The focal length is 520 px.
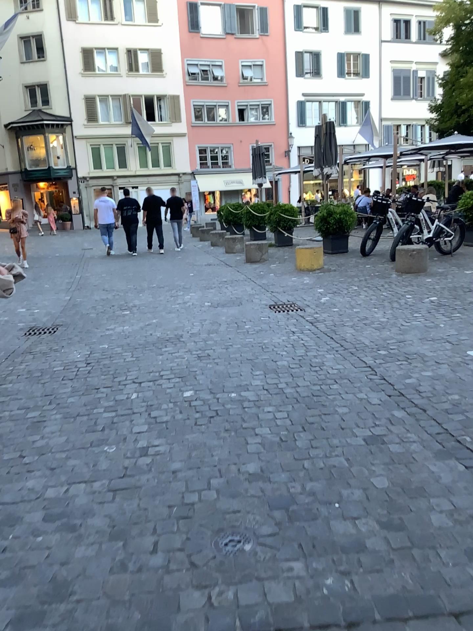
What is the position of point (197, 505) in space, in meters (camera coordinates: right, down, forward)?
(-0.16, 0.83, 2.22)

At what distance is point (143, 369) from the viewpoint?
13.9 ft

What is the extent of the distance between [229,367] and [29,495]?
1.99 metres

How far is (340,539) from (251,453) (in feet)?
2.61

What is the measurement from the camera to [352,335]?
4.88m

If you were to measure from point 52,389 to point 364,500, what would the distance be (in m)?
2.60

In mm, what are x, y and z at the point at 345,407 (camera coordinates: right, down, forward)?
(675, 605, 3232)

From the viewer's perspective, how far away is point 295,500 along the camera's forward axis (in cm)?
221

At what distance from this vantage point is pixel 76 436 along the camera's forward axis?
303 cm

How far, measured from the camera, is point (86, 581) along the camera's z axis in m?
1.80

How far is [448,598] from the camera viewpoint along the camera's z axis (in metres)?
1.63

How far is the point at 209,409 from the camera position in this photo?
3307mm

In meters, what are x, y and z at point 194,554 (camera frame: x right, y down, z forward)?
(-0.15, 0.89, 1.91)

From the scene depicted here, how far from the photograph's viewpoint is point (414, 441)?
2.71 metres

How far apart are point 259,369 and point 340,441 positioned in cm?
138

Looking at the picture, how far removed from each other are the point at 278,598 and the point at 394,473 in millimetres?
950

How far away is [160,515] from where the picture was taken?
2166 mm

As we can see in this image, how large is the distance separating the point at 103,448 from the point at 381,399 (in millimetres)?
1720
